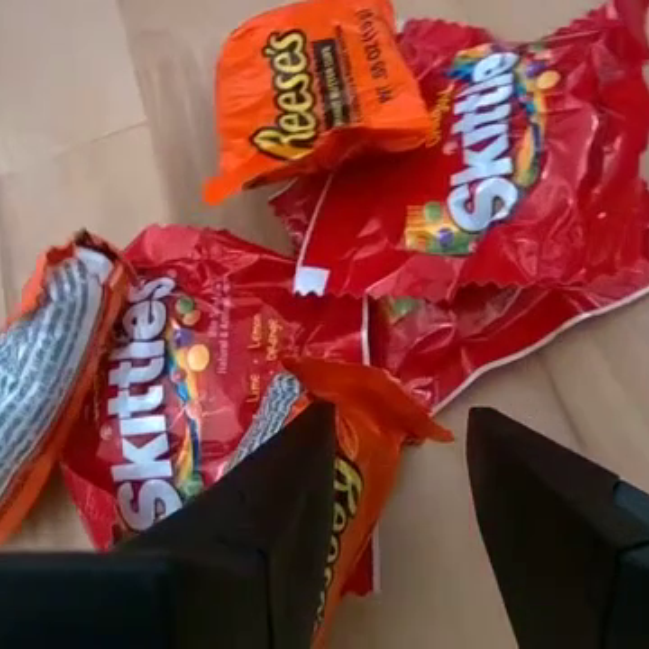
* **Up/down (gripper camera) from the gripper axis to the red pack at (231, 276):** up
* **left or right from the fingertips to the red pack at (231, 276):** left
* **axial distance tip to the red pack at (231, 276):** 2.8 centimeters
